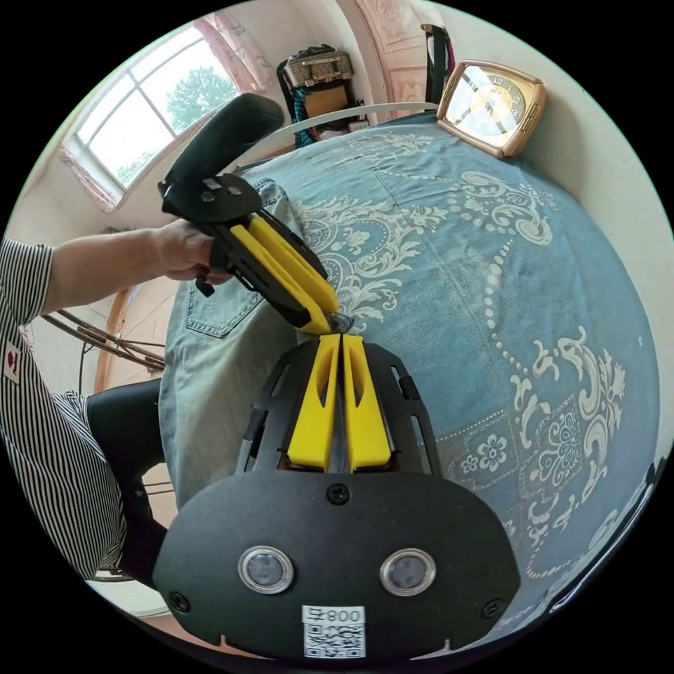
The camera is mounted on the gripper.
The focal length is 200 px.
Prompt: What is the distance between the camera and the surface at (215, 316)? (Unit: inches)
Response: 14.7 in

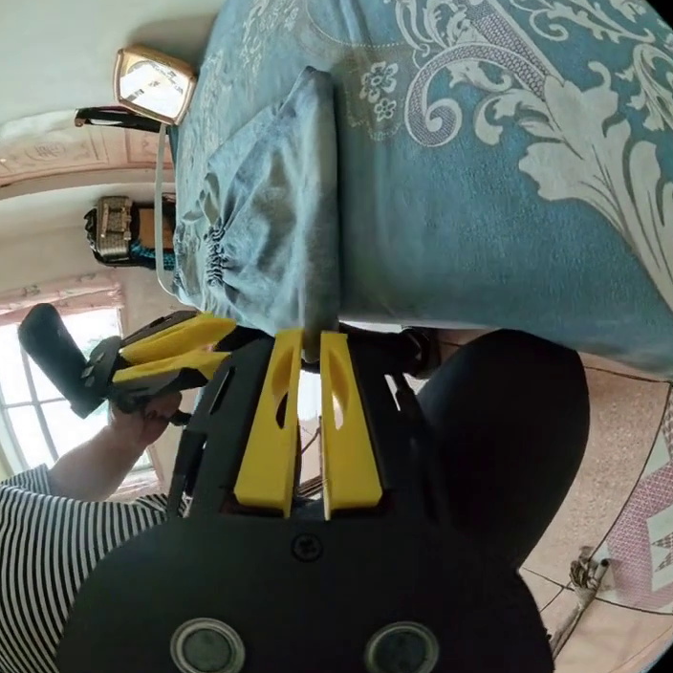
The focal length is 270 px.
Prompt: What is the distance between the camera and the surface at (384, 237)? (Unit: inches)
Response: 8.7 in

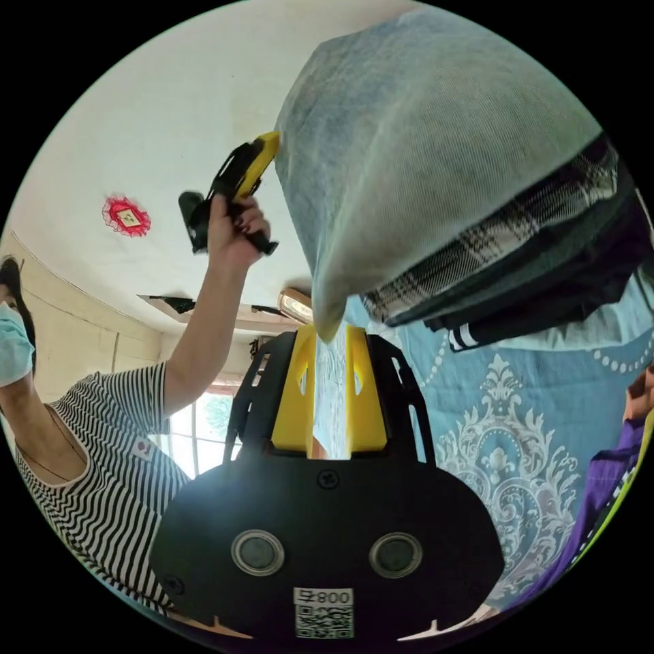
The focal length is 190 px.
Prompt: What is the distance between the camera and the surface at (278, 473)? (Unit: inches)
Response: 1.8 in

